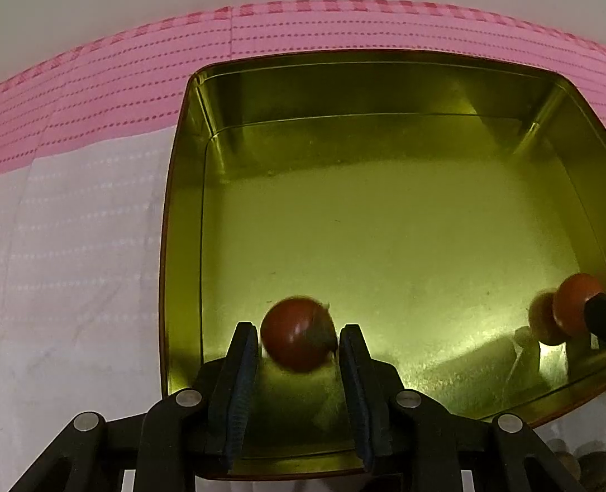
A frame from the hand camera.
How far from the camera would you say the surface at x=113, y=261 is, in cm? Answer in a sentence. Looking through the camera, the surface at x=113, y=261 is about 15.9 centimetres away.
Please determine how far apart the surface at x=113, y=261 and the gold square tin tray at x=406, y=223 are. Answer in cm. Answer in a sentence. The distance from the surface at x=113, y=261 to the gold square tin tray at x=406, y=223 is 15.1 centimetres.
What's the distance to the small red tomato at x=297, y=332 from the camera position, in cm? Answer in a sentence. The small red tomato at x=297, y=332 lies at roughly 10.6 centimetres from the camera.
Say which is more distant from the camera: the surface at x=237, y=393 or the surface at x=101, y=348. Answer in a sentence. Comparing how far the surface at x=237, y=393 and the surface at x=101, y=348 are from the camera, the farther is the surface at x=101, y=348.
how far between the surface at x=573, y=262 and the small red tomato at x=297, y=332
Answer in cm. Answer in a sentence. The estimated distance from the small red tomato at x=297, y=332 to the surface at x=573, y=262 is 16.8 centimetres.
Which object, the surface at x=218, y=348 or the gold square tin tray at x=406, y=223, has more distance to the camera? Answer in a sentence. From the camera's viewpoint, the farther of the surface at x=218, y=348 and the gold square tin tray at x=406, y=223 is the gold square tin tray at x=406, y=223.
